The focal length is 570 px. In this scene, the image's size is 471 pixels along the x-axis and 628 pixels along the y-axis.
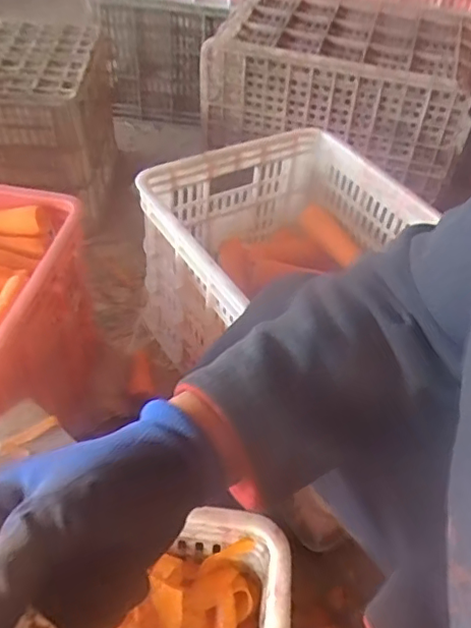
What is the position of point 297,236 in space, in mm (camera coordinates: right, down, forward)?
(112, -139, 1028)

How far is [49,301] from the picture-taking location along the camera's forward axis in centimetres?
71.9

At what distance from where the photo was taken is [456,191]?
1336mm

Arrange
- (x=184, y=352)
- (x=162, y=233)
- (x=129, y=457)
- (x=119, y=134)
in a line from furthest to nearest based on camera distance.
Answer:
(x=119, y=134)
(x=184, y=352)
(x=162, y=233)
(x=129, y=457)

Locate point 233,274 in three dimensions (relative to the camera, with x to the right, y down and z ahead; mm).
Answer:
(-3, -70, 1010)

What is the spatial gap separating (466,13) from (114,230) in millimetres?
838

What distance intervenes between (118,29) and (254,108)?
457 millimetres

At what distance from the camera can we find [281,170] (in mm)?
947

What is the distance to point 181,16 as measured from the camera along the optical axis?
1.446 metres

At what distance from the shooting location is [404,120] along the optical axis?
40.72 inches

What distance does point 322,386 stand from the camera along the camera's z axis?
330 mm

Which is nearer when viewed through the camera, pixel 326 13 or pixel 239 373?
pixel 239 373

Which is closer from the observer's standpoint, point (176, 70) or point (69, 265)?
point (69, 265)

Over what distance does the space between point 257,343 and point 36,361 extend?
45.0 cm

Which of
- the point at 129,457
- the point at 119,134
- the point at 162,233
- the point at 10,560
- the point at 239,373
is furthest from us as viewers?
the point at 119,134

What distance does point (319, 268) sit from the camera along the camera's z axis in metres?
1.052

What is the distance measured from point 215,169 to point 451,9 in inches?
26.90

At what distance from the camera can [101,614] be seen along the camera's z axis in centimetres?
26.0

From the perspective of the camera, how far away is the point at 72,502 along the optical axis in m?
0.246

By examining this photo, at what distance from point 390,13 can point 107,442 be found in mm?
1118

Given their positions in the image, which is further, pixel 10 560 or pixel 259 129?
pixel 259 129

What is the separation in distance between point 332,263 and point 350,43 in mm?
405

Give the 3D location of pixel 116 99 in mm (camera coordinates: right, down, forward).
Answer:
(-279, -503, 1355)
